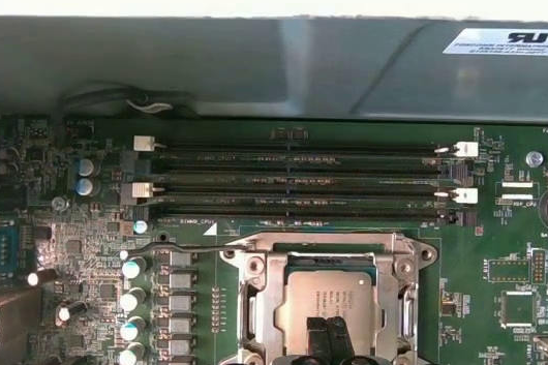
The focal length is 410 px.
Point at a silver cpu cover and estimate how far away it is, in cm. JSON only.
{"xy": [369, 290], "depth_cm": 18.7}
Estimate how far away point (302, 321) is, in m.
0.185
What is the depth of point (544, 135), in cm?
19.8
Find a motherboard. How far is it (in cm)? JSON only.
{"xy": [149, 224], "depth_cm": 19.2}
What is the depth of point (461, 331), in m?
0.196
